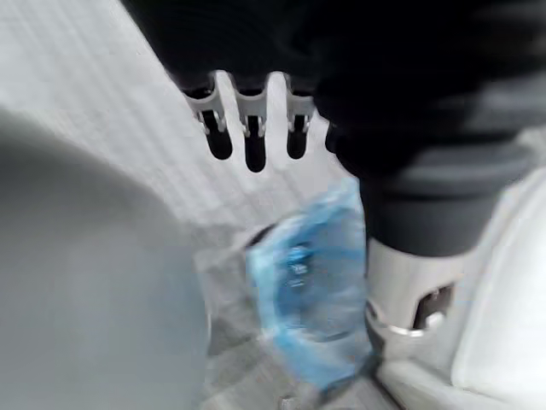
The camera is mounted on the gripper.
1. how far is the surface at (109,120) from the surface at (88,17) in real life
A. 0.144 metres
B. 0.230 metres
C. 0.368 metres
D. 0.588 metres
B
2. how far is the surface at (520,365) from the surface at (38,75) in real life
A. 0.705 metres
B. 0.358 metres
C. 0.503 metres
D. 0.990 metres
D
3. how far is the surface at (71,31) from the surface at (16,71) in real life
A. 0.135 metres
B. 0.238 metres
A
